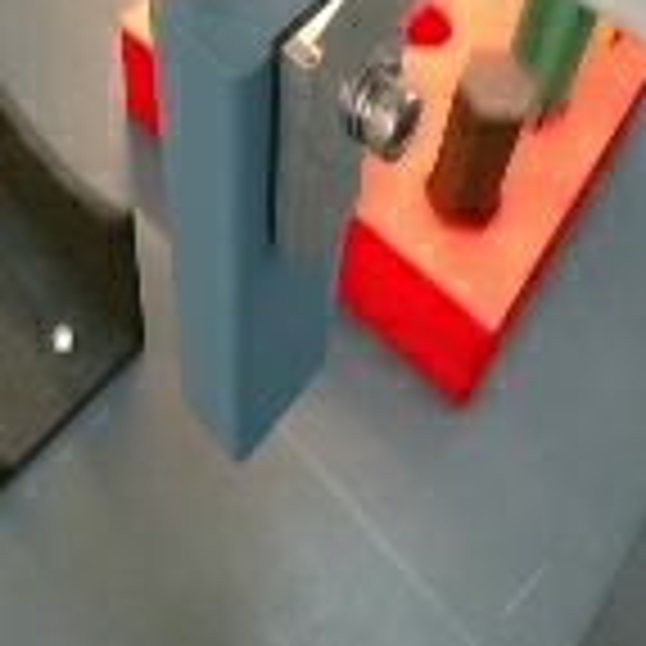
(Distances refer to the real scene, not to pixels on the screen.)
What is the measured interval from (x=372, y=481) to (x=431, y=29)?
20.3cm

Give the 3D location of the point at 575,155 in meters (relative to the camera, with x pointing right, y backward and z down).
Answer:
(0.123, -0.363, -0.062)

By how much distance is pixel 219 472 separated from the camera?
31.6 centimetres

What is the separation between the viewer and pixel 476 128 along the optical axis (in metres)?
0.298

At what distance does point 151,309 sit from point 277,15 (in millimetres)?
237

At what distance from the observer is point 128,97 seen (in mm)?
397

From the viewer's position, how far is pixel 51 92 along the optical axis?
406 mm

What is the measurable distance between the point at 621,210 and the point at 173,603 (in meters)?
0.299

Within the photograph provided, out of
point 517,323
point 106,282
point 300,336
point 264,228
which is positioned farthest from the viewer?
point 517,323

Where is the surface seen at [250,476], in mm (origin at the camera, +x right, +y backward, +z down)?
(-33, -317, 52)

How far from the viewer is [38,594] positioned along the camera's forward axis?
27.9cm

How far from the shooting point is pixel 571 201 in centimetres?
34.8

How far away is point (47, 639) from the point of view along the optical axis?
0.272 metres

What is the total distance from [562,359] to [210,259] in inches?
10.23

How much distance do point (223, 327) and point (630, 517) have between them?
0.244m

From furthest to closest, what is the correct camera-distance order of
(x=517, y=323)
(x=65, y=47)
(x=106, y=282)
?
(x=65, y=47) > (x=517, y=323) > (x=106, y=282)

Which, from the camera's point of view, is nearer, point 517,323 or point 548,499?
point 548,499

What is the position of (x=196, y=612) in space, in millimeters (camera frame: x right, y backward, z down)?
(-52, -287, 90)

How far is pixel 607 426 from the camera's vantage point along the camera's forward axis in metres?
0.356

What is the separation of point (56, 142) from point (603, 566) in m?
0.323

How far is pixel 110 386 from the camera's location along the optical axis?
1.071ft

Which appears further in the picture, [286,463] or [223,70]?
[286,463]
